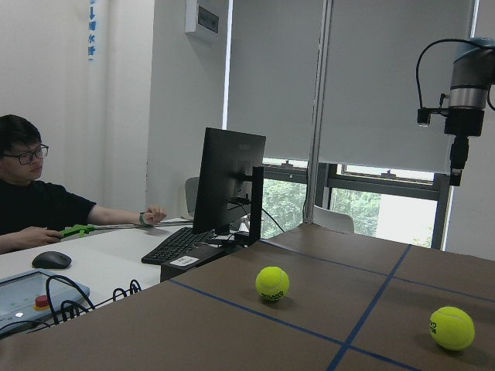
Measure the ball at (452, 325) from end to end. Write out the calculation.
Physical span ≈ 6.8 cm
Edges: (452, 307), (452, 349)
Apparent span = 349 - 307 = 42 px
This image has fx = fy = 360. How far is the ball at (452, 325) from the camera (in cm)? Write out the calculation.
Distance from the camera = focal length * physical span / apparent span = 360 * 6.8 / 42 = 58.3 cm
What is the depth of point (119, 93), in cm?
234.5
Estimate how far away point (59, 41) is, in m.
2.285
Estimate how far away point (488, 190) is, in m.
2.054
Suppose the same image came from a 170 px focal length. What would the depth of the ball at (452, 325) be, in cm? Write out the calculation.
Distance from the camera = focal length * physical span / apparent span = 170 * 6.8 / 42 = 27.5 cm
